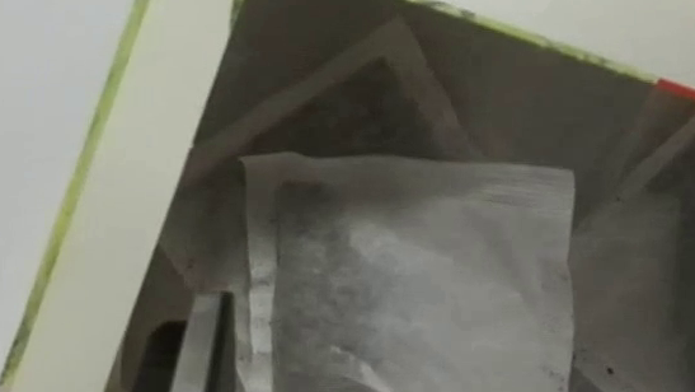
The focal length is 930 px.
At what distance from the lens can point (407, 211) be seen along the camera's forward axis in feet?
0.651

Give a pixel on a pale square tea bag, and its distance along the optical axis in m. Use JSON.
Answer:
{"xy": [412, 283], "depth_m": 0.198}

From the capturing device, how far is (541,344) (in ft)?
0.592

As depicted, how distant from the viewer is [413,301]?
19.8 cm

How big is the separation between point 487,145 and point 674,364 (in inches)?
2.80

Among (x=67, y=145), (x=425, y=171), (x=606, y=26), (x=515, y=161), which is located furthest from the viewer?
(x=67, y=145)

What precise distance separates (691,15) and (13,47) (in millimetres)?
207

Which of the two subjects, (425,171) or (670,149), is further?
(670,149)

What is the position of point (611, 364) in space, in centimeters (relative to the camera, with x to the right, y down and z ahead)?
(6.4, 4.1, 22.7)

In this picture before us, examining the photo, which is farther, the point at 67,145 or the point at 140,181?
the point at 67,145

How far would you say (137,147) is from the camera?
16.3 cm

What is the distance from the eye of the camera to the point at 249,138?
0.222 meters

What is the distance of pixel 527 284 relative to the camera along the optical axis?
0.183 metres

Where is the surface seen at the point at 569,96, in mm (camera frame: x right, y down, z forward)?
(52, -23, 220)

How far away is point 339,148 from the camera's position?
21.8 centimetres

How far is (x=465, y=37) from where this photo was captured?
214 mm

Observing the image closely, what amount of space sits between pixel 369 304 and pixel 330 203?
0.025 metres

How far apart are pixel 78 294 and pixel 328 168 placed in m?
0.069
